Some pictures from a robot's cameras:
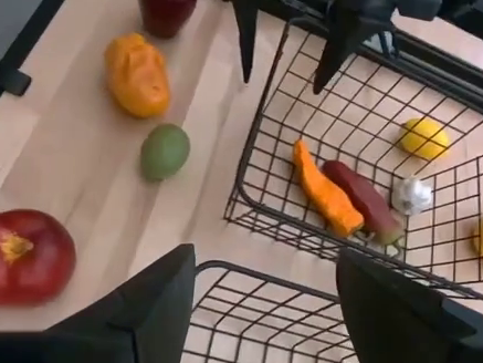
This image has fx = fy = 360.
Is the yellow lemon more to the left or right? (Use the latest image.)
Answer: right
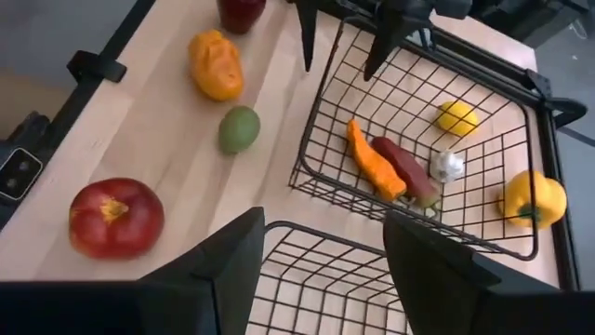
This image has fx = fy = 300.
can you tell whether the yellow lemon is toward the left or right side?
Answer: right
